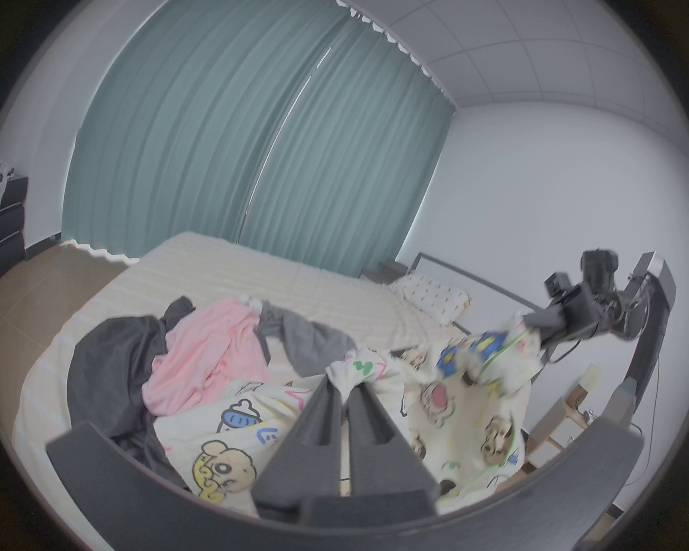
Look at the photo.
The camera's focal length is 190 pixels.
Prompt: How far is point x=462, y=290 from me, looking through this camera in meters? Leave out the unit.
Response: 1.39

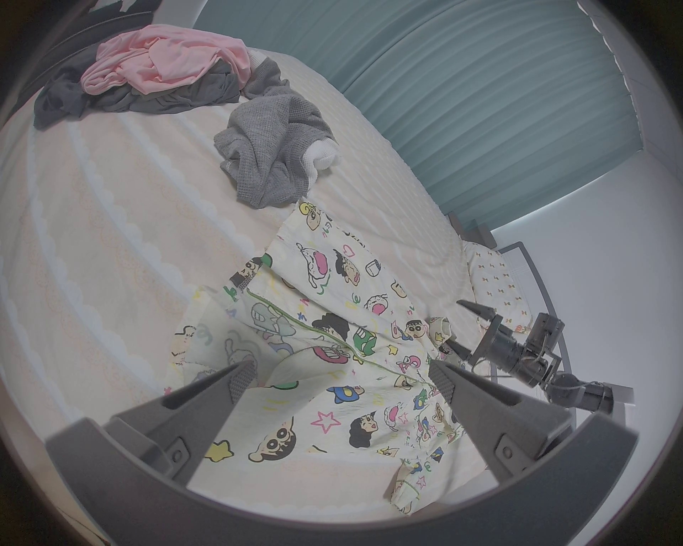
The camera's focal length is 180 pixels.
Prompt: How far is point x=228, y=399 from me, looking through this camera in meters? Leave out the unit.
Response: 0.07

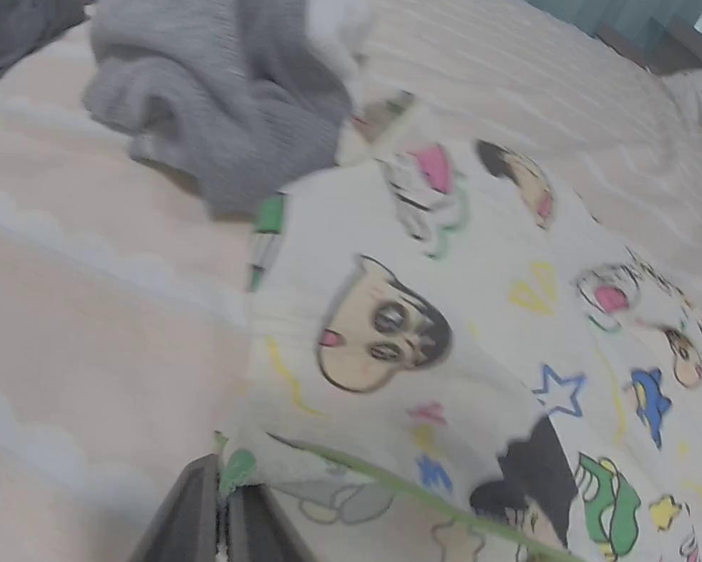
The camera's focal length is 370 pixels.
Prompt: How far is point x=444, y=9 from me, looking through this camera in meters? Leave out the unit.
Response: 0.48

